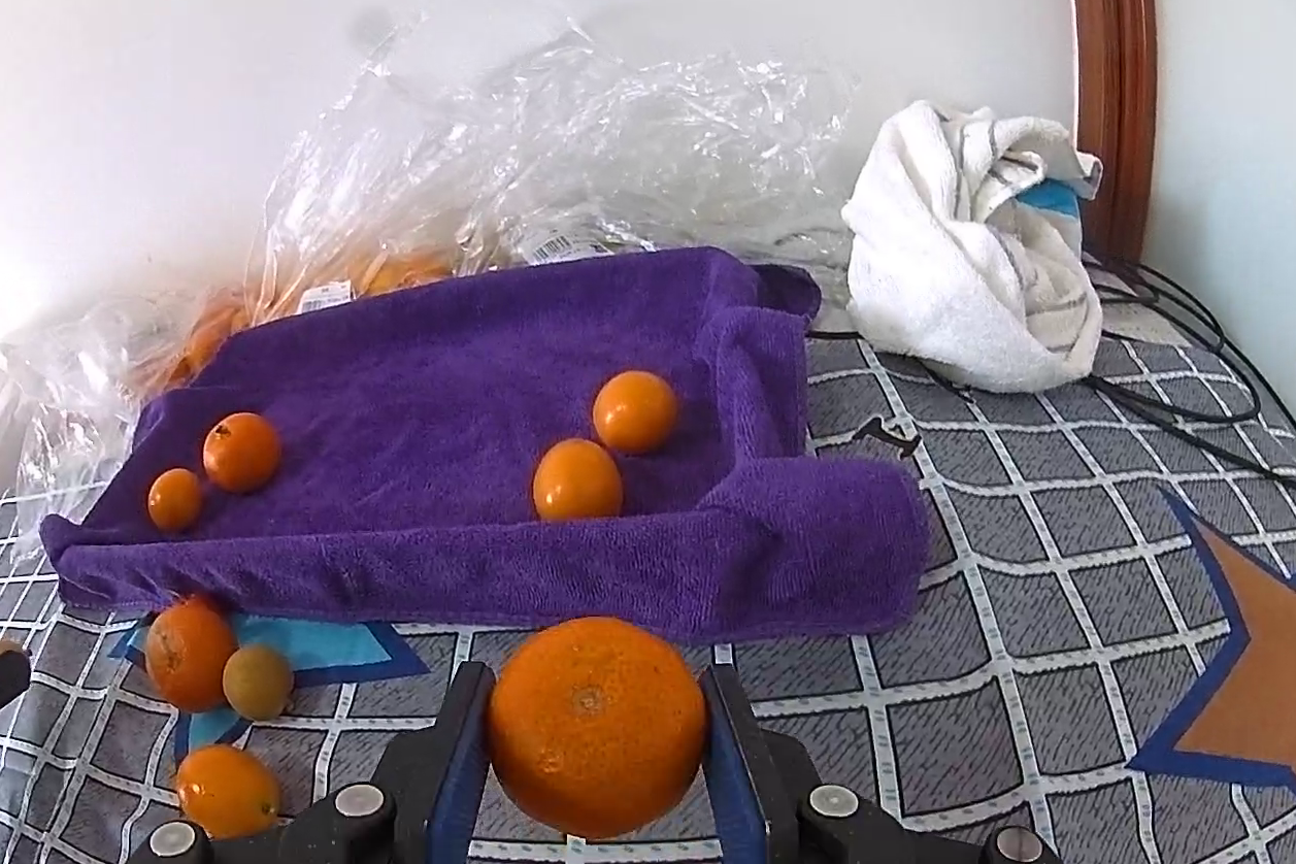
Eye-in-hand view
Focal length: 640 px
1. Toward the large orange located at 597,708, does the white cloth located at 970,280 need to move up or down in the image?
Down.
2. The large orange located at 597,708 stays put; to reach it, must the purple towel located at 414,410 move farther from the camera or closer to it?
Closer.
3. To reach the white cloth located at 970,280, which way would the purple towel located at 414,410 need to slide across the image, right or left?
Right.
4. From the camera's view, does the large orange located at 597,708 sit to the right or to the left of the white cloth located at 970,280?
Left.
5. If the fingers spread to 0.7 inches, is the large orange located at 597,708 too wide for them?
Yes.
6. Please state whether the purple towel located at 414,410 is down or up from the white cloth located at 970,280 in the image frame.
Down.
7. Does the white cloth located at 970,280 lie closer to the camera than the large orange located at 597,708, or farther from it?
Farther.
